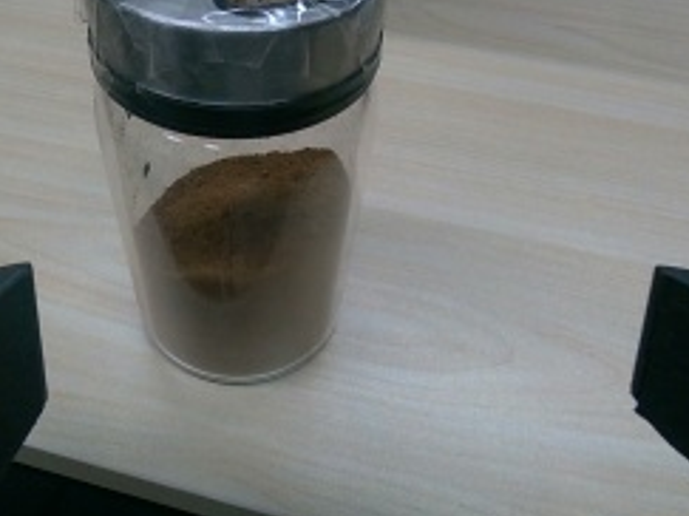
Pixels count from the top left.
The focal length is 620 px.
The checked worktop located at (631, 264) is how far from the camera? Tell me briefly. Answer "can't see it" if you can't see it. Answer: can't see it
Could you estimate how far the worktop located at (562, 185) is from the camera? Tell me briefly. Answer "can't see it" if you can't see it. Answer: The z-distance from the camera to the worktop located at (562, 185) is 27 centimetres.
